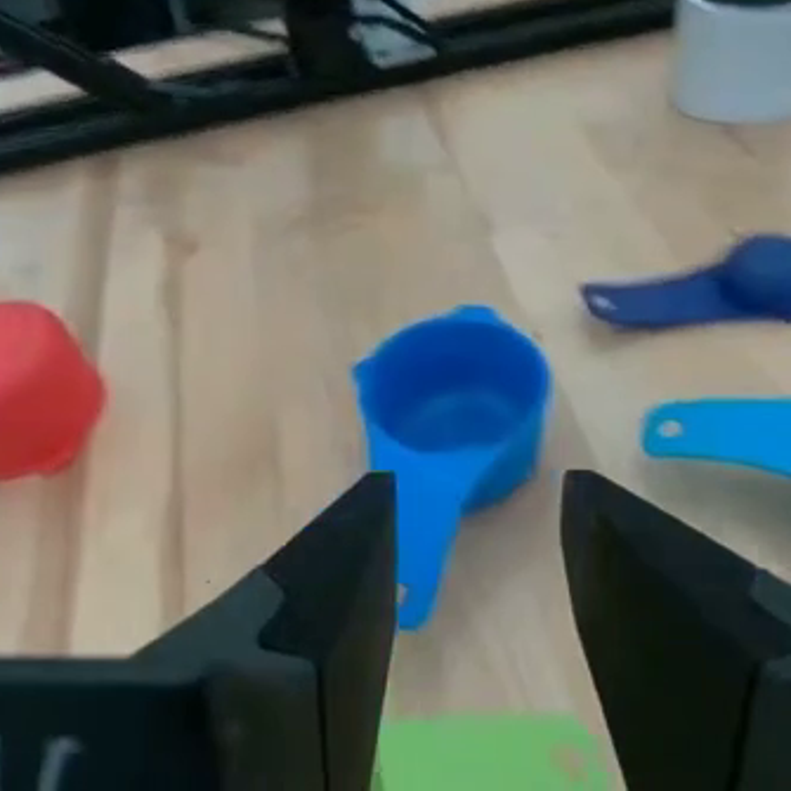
> How far in the gripper's pointing direction does the blue handle at (773, 435) lie beyond the fingertips?
(1) 26.9 cm
(2) 41.4 cm
(3) 17.4 cm
(3)
> What's the lateral misalignment of the blue handle at (773, 435) relative to the jaws?
(1) left: 13.5 cm
(2) right: 13.5 cm
(2)
